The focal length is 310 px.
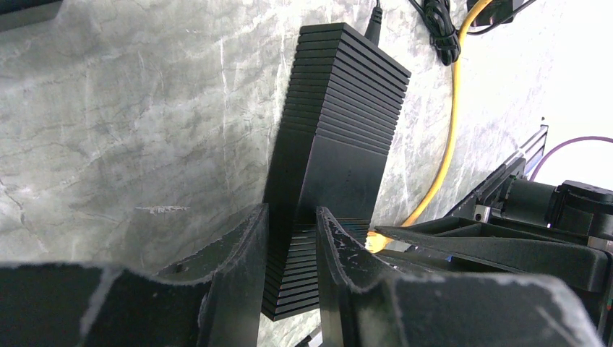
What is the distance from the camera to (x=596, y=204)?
1.203 feet

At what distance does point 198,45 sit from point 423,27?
17.9cm

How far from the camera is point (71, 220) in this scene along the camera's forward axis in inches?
4.11

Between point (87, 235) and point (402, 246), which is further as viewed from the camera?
point (402, 246)

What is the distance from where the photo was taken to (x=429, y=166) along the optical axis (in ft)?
0.956

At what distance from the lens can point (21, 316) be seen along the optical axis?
31 mm

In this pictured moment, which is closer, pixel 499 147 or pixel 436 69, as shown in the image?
pixel 436 69

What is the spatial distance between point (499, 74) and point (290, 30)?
0.331 meters

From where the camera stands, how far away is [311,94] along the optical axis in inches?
5.66

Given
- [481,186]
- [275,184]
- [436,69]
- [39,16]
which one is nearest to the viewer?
[39,16]

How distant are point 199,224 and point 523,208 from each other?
18.38 inches

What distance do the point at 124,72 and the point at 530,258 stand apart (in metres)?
0.224

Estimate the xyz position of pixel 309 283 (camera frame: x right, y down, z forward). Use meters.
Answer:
(0.002, 0.055, 0.159)

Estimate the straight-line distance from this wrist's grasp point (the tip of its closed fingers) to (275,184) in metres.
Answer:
0.016

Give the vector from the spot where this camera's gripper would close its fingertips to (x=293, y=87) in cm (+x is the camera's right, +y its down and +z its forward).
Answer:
(0.0, -6.0, 0.2)

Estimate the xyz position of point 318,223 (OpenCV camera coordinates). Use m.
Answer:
(0.005, 0.018, 0.118)

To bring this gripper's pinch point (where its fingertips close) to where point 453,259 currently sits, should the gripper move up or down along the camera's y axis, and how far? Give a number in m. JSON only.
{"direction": "down", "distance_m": 0.042}

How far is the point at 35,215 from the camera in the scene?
3.84 inches

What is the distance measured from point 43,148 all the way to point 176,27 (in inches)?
2.36

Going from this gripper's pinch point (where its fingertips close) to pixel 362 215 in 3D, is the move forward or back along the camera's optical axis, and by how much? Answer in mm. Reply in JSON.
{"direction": "forward", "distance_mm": 29}

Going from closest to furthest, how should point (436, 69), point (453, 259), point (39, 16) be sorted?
point (39, 16) < point (453, 259) < point (436, 69)

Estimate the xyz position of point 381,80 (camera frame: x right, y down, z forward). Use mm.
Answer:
(40, -50, 164)

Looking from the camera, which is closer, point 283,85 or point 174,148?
point 174,148

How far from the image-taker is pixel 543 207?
421mm

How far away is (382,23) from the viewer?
19.6 centimetres

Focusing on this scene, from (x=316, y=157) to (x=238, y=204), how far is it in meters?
0.044

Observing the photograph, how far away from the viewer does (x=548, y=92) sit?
585mm
